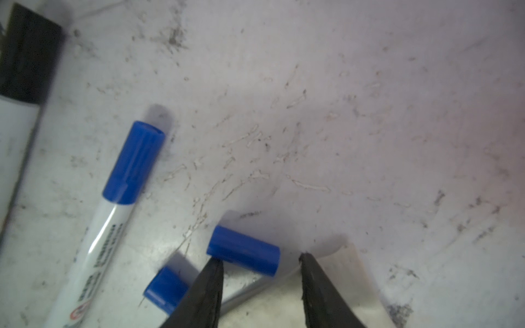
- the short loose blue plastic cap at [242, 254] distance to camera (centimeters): 8.7
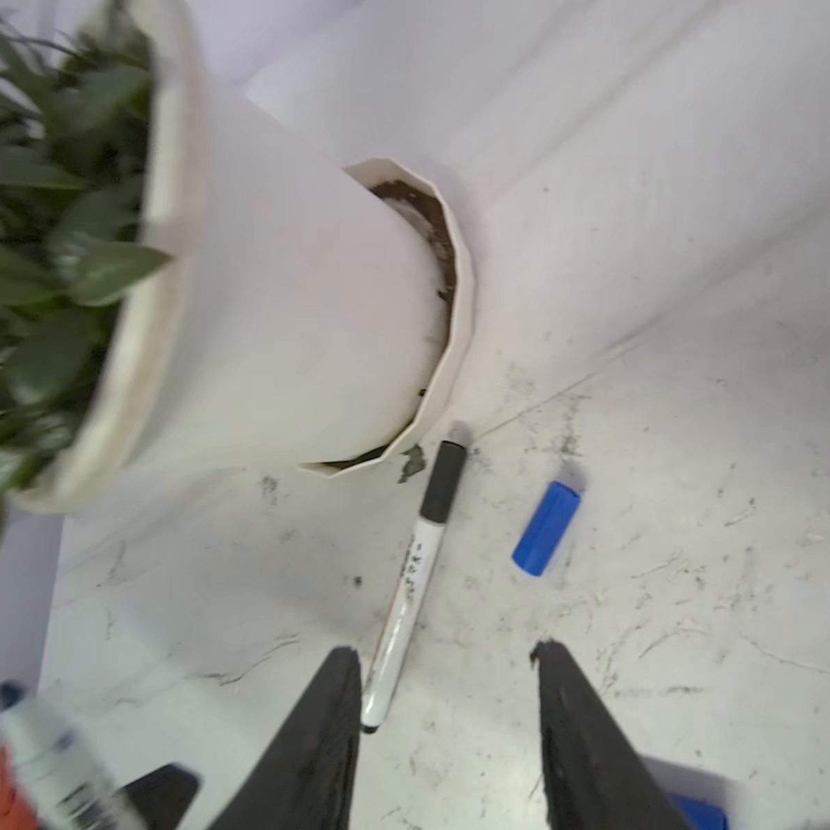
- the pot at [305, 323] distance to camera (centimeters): 15.8
